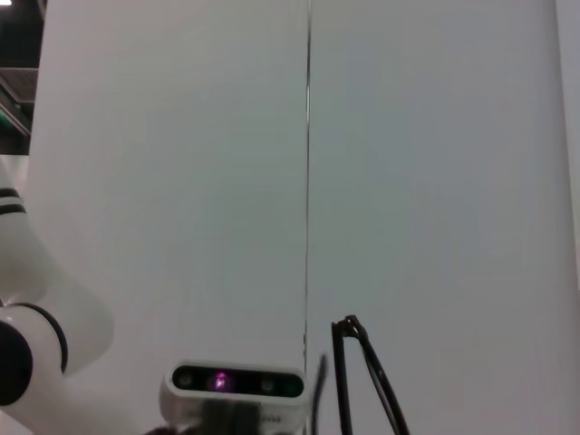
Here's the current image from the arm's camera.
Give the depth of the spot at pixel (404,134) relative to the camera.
81.7 cm
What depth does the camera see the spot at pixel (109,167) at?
79.8 cm
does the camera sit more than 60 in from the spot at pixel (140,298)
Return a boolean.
false
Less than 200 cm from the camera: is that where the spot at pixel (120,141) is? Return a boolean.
true
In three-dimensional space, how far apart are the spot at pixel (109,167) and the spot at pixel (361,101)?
38.3 cm
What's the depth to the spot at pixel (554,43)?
85.4 cm
